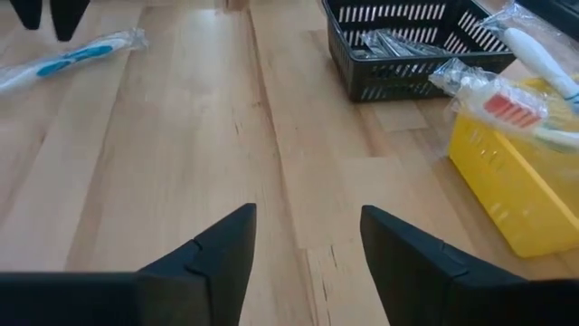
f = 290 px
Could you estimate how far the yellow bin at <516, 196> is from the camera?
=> 0.165 m.
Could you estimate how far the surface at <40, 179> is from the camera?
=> 0.208 m.
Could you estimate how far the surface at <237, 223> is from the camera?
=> 0.086 m.
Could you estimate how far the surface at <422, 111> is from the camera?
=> 0.266 m.
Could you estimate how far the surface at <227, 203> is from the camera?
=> 0.201 m.
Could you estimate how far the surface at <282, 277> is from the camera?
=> 0.172 m.
